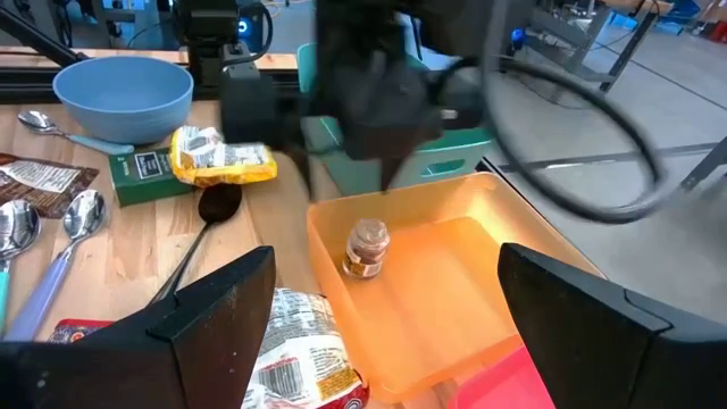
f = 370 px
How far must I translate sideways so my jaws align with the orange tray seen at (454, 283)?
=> 92 millimetres right, more or less.
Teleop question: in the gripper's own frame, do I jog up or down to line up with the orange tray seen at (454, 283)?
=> In gripper coordinates, pointing straight at the orange tray seen at (454, 283) requires the gripper to move down.
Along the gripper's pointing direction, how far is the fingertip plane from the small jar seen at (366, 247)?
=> I'd say 222 millimetres.
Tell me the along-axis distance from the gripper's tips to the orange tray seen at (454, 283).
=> The orange tray seen at (454, 283) is 255 millimetres ahead.
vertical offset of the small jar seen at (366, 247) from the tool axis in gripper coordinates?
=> The gripper's vertical error to the small jar seen at (366, 247), expressed in its own frame, is 109 millimetres down.
